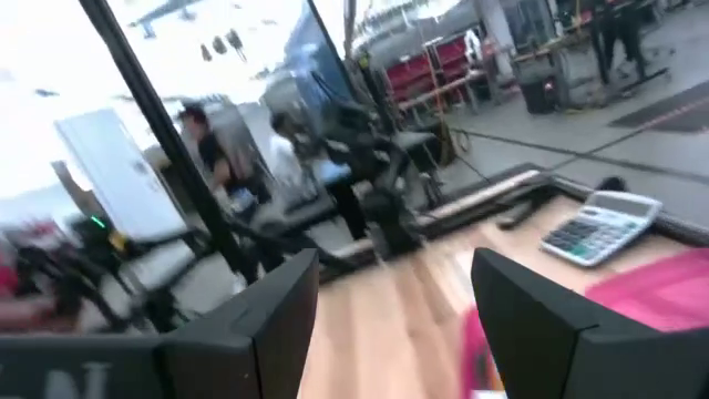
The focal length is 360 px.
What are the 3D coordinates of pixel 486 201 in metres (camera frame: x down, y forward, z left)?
(0.000, 0.745, -0.267)

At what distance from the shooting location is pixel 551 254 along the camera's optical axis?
21.01 inches

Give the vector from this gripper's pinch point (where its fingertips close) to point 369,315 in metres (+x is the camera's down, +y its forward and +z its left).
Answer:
(0.150, 0.421, -0.006)

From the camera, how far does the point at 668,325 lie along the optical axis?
365 millimetres

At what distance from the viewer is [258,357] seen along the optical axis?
61 mm

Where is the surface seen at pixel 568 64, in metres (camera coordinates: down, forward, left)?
(-1.368, 3.569, -2.111)

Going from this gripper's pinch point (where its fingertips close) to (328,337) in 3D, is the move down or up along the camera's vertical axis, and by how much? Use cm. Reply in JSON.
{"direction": "down", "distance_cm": 17.6}

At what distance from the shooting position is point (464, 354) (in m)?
0.414

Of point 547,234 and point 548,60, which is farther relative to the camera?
point 548,60

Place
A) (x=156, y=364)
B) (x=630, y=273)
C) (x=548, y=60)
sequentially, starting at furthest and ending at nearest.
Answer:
(x=548, y=60)
(x=630, y=273)
(x=156, y=364)

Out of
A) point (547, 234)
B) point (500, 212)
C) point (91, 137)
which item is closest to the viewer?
point (547, 234)

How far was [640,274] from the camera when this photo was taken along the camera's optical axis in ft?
1.452

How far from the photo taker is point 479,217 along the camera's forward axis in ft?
2.301

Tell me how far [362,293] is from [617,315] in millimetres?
543

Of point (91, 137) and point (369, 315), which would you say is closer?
point (369, 315)

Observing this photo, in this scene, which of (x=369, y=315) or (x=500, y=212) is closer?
(x=369, y=315)

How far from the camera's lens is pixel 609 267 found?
1.543ft

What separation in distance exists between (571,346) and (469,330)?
42.0cm

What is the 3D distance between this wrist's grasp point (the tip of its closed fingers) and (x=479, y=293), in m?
0.026

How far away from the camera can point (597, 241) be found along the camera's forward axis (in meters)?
0.519

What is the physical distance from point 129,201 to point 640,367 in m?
1.389

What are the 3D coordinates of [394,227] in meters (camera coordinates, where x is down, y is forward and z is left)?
(0.049, 0.670, -0.068)

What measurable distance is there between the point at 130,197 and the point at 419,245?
1015mm

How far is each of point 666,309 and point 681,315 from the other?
0.013 m

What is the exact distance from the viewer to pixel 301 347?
0.086 metres

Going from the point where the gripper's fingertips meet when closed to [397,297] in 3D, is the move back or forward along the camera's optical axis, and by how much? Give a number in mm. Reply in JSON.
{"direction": "forward", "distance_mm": 440}
